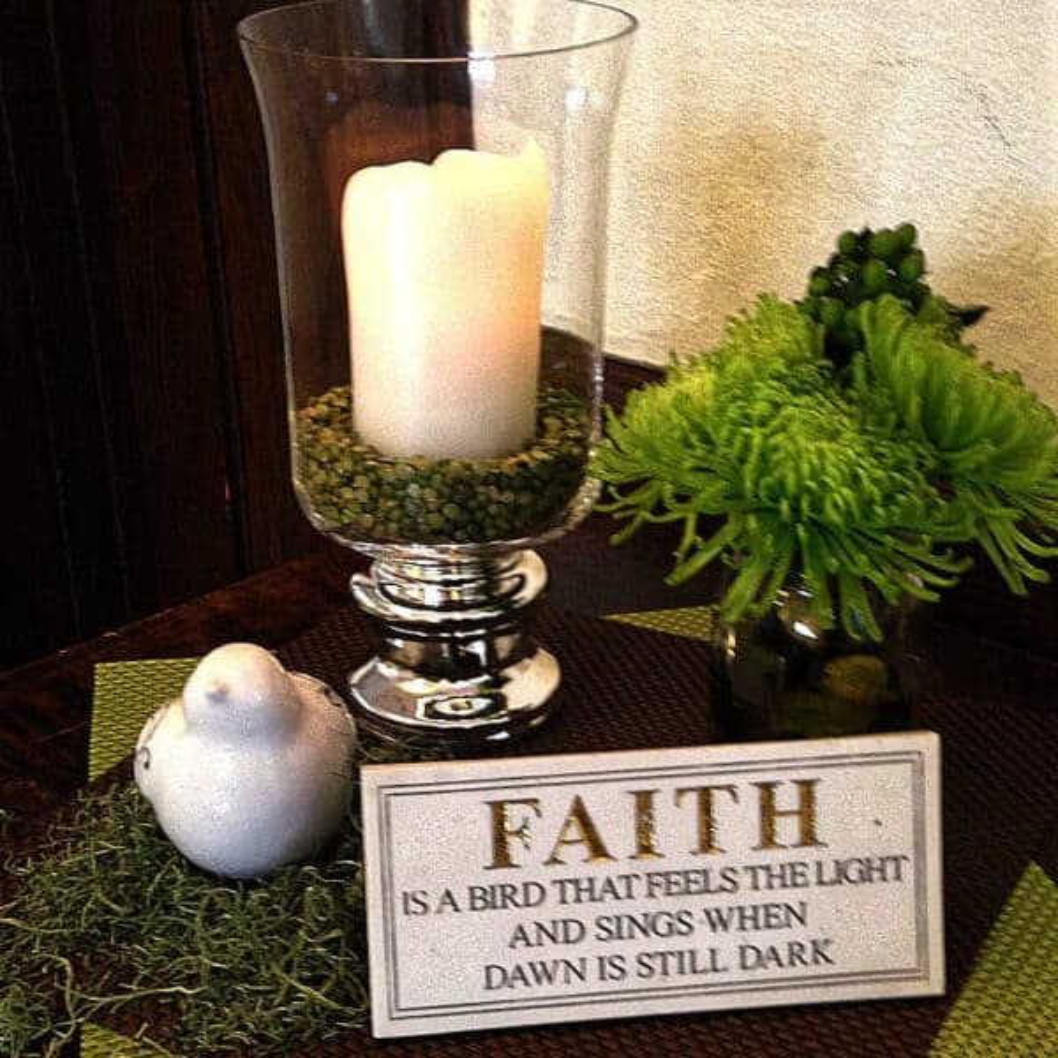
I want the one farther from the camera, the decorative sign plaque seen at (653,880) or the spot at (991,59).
The spot at (991,59) lies farther out.
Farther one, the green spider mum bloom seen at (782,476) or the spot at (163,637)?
The spot at (163,637) is further away.
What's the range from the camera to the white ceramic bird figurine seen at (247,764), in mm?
That's 852mm.
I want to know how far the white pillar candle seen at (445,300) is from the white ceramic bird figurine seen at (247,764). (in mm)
Around 192mm, point to point.
